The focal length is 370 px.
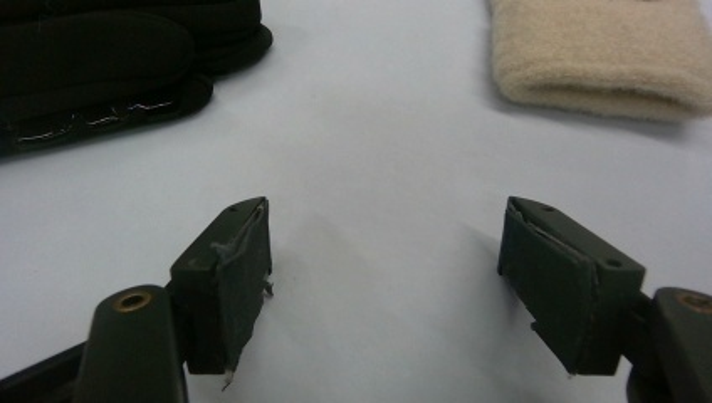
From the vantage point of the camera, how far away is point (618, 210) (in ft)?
0.39

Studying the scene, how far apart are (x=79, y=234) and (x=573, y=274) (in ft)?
0.45

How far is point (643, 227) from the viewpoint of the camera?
116 millimetres

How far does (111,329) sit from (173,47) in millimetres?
113

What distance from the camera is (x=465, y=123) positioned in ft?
0.45

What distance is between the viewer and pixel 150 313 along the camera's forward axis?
5.6 centimetres

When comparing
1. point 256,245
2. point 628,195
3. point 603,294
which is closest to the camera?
point 603,294

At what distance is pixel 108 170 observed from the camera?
12.9 centimetres

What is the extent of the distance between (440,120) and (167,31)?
0.10 metres

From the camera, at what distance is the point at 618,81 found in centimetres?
12.0

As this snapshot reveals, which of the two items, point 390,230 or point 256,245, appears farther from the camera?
point 390,230

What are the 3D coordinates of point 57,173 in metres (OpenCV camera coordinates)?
(-0.105, -0.010, 0.128)

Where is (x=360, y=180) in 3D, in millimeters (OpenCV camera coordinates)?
(2, -7, 126)

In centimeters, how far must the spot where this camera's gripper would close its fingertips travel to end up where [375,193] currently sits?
1.5

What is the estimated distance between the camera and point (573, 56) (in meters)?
0.12

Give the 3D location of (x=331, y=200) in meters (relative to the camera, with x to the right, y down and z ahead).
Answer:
(-0.008, 0.000, 0.123)

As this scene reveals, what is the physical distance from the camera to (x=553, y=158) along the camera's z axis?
129 mm

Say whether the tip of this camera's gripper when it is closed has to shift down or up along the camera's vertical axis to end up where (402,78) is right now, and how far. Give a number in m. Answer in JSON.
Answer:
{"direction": "up", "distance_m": 0.057}

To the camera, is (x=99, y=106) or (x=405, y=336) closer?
(x=405, y=336)

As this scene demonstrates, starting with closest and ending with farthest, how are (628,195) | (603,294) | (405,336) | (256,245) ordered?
(603,294)
(256,245)
(405,336)
(628,195)

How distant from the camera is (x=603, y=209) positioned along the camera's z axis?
0.12m

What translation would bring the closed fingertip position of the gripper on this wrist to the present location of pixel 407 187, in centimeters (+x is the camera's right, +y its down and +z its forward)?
(0.9, -1.1, 1.2)

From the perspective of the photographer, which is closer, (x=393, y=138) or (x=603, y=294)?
(x=603, y=294)

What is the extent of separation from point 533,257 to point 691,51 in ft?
0.34

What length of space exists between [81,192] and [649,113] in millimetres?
201

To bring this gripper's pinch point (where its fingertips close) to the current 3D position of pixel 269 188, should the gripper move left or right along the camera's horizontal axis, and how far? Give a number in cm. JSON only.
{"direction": "left", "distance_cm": 3.8}

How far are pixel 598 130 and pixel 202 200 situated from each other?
0.14 meters
